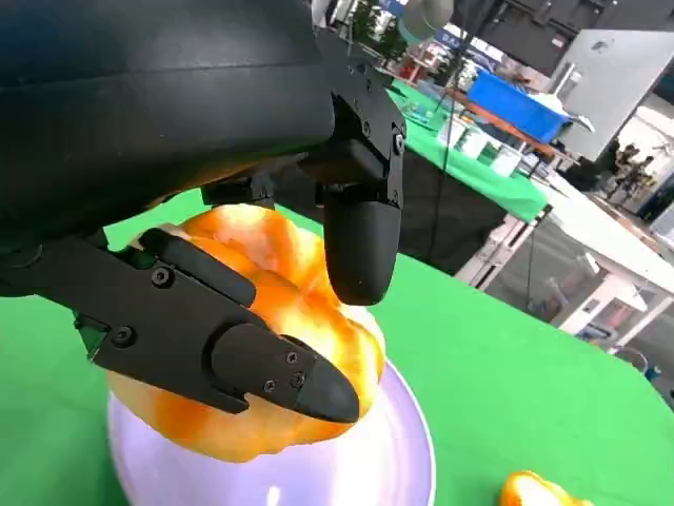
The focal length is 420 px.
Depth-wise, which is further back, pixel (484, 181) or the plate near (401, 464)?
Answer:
pixel (484, 181)
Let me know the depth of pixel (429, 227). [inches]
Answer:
39.5 in
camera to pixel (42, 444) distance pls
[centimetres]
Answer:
19.1 cm
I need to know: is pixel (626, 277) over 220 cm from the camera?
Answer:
no
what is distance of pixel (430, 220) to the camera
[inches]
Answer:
39.2 in
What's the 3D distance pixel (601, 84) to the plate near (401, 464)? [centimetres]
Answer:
139.4 cm
